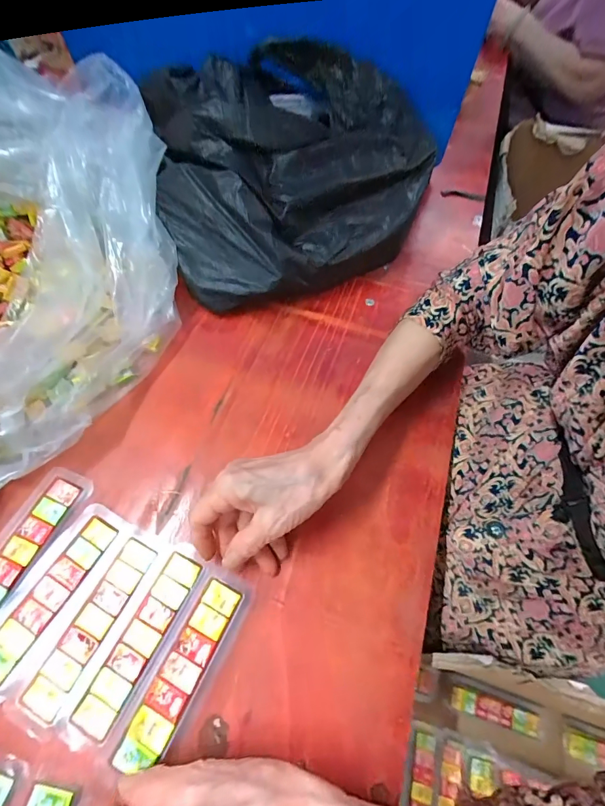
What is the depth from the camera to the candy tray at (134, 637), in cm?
27.5
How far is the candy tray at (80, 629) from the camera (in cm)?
28.2
